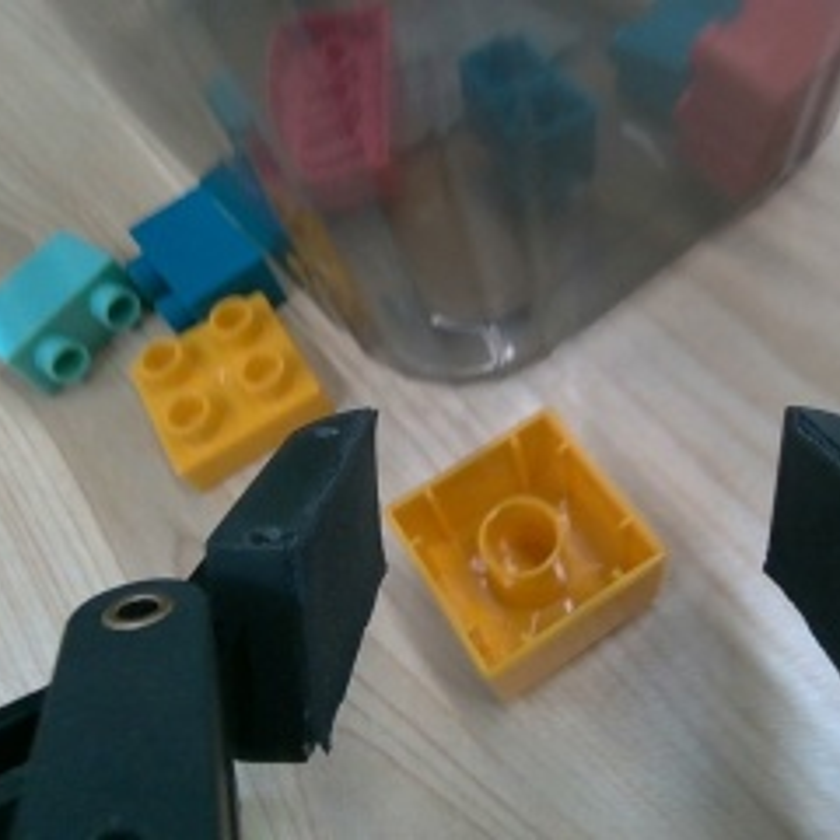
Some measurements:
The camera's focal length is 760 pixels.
[request] Suppose the frame were flipped horizontally; would the orange block at 225,383 then be rightward of the teal block at 61,306?
[reply] no
[request] If the image were spun a whole turn in its own plane, would the orange block at 225,383 lie to the left or right of the teal block at 61,306?
[reply] right
